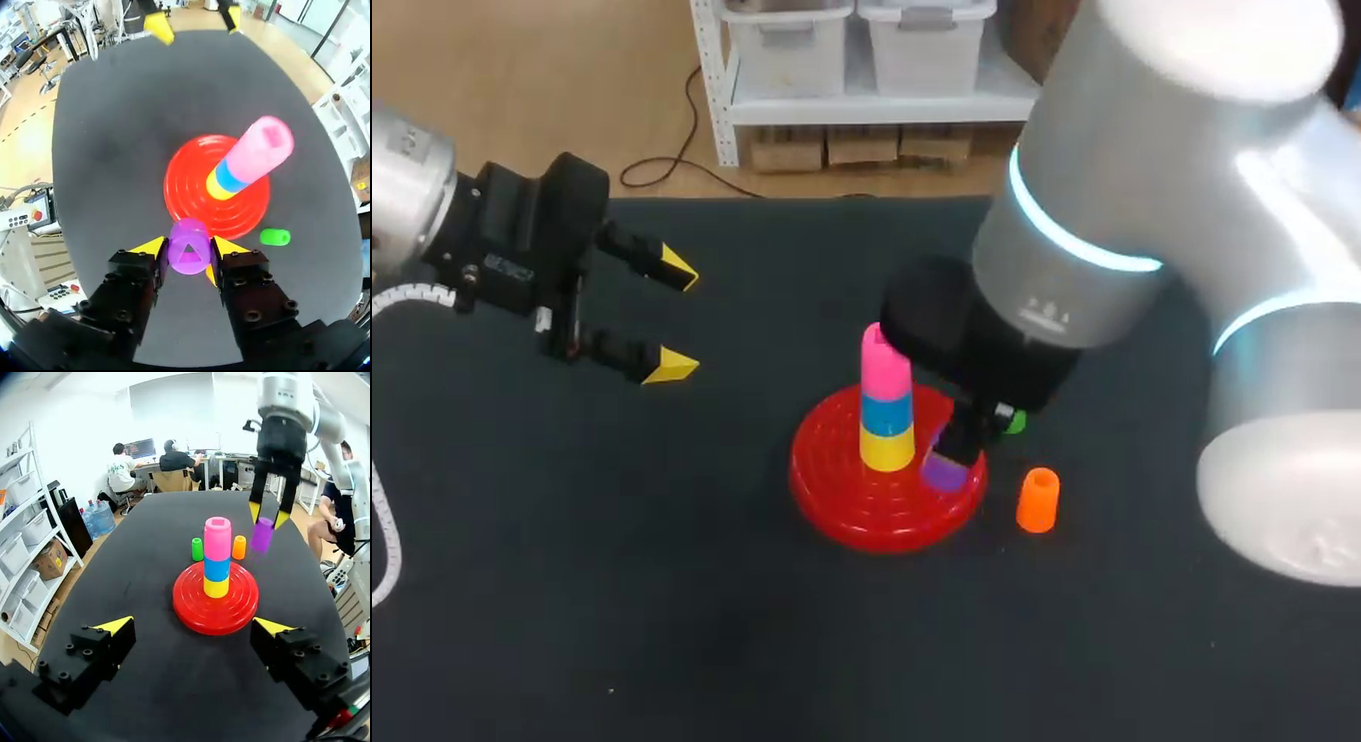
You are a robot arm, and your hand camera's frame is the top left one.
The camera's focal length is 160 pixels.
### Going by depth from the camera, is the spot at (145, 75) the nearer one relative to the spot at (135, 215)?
No.

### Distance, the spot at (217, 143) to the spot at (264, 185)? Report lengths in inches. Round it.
Around 4 inches.

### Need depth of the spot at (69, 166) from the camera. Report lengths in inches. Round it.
Around 10 inches.

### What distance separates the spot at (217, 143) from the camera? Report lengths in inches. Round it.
Around 10 inches.

